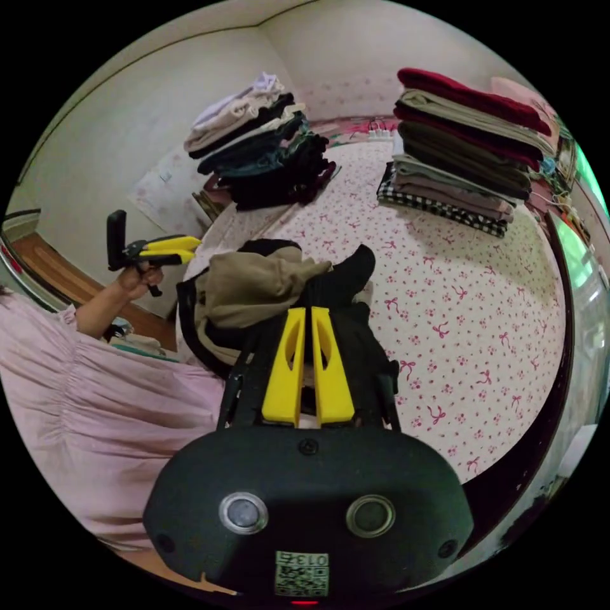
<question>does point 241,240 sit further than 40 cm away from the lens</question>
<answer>yes</answer>
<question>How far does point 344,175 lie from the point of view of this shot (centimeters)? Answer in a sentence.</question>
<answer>The picture puts point 344,175 at a depth of 62.0 cm.</answer>
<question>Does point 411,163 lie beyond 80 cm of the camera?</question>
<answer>no</answer>
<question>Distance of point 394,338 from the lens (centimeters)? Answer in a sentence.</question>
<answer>Point 394,338 is at a depth of 31.9 cm.</answer>
